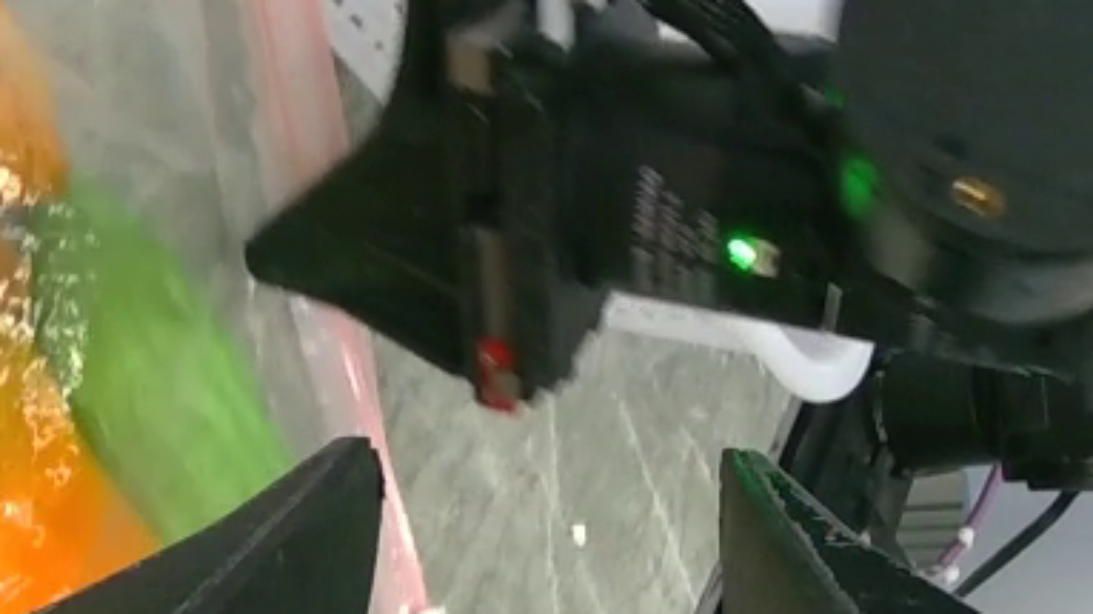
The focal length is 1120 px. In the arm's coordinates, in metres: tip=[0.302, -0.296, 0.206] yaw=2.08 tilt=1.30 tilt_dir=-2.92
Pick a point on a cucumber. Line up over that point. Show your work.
Cucumber: pixel (169, 404)
Going straight down, the gripper lands at: (25, 560)
Error right in the image: about 0.015 m
Error up in the image: about 0.036 m
Image right, in the arm's axes = (cos(yaw), sin(yaw)) = (cos(2.08), sin(2.08)) = (-0.487, 0.873)
Image up, in the arm's axes = (-sin(yaw), cos(yaw)) = (-0.873, -0.487)
Move = error right * image right + error up * image up = 0.015 * (-0.487, 0.873) + 0.036 * (-0.873, -0.487) = (-0.039, -0.004) m
Goal = tip + move = (0.302, -0.296) + (-0.039, -0.004) = (0.263, -0.300) m
Length of the move = sqrt((-0.039)^2 + (-0.004)^2) = 0.039 m
Lined up already (within 0.02 m)? 0.039 >= 0.02, so no
